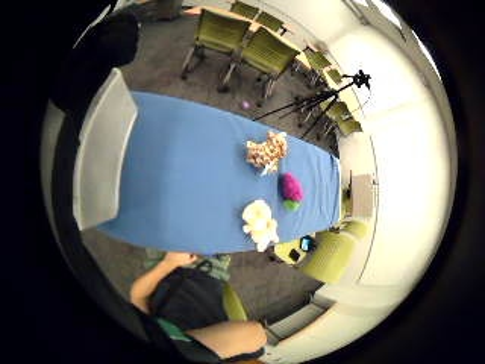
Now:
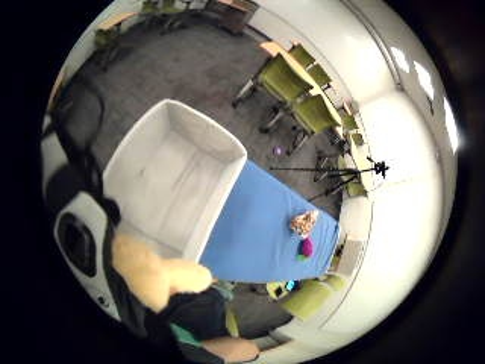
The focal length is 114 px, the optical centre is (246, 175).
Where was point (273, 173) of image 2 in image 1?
hidden
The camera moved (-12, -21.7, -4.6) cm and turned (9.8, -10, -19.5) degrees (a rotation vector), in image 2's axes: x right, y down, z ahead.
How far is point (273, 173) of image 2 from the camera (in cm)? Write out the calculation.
Match in image 1: hidden, so can't triangulate
Depth by eye ≈ 125.8 cm
